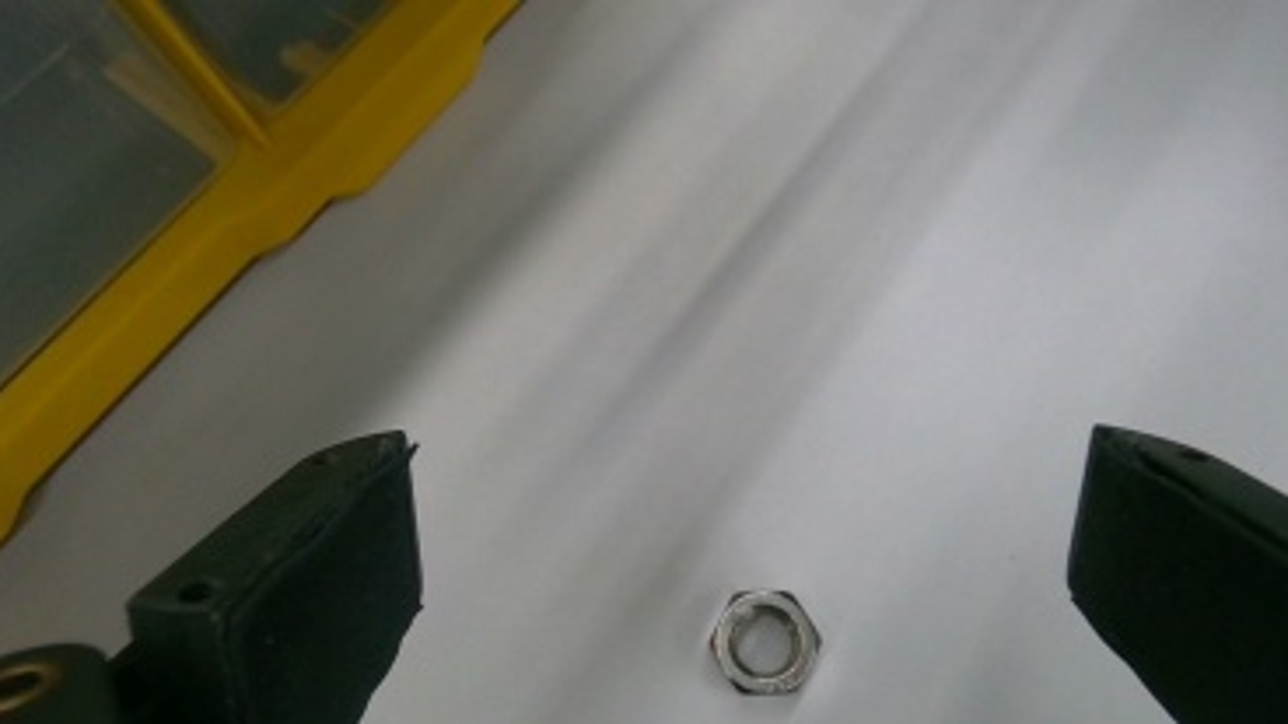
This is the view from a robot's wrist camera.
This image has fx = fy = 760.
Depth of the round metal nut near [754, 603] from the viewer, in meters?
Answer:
0.164
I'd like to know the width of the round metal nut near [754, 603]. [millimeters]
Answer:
23
